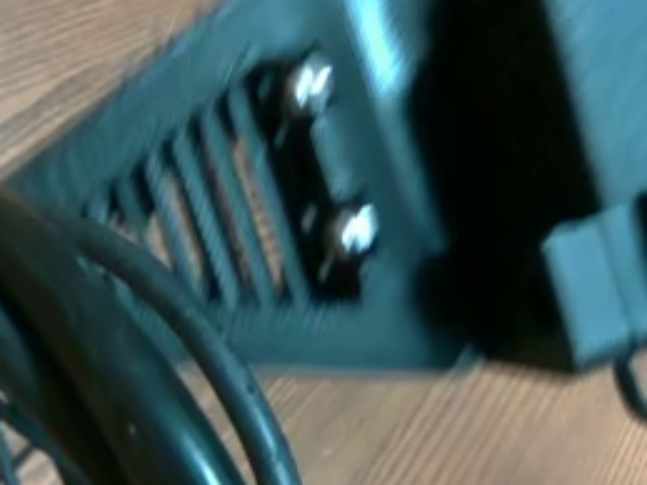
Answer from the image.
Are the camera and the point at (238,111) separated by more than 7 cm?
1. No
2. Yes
2.
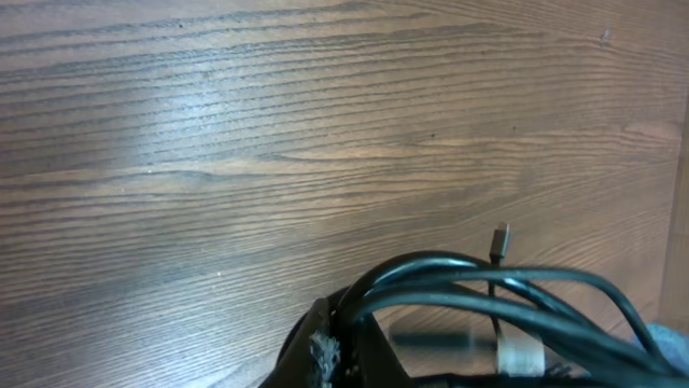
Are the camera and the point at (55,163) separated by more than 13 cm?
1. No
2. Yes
2.
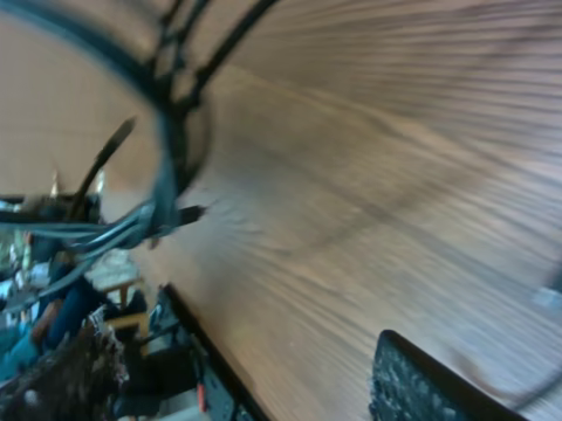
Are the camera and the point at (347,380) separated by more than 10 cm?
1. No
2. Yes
2.
